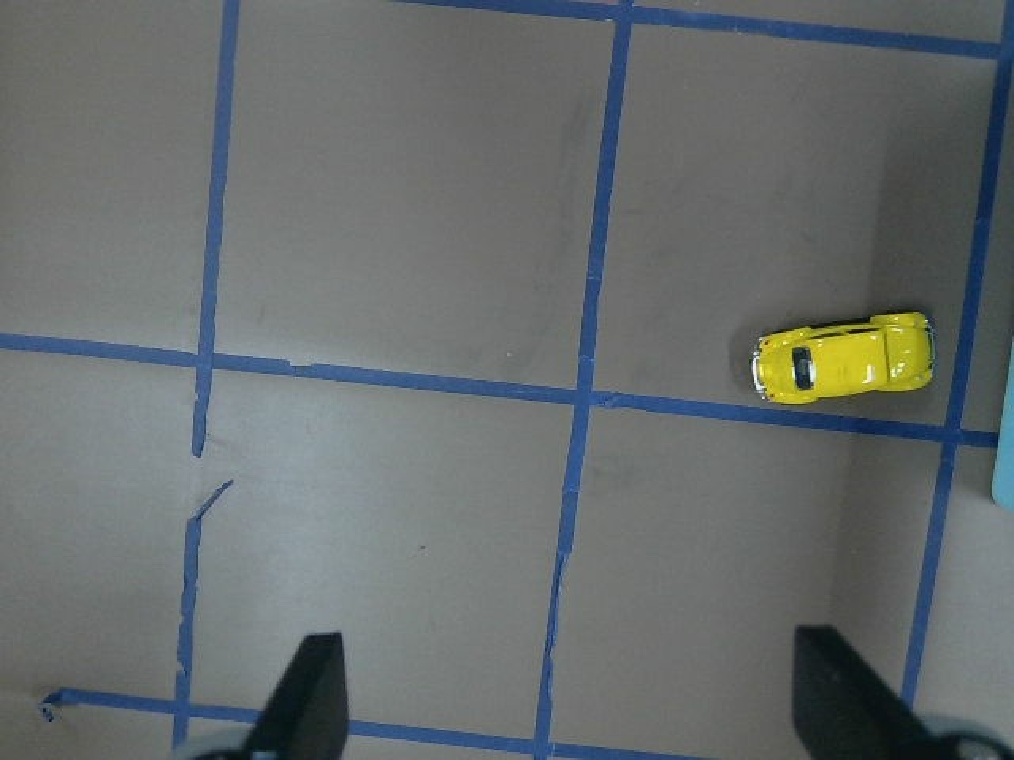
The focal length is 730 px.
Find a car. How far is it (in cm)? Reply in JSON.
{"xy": [800, 364], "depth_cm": 44.3}
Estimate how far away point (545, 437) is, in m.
0.480
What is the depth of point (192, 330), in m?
0.477
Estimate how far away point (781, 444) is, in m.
0.479
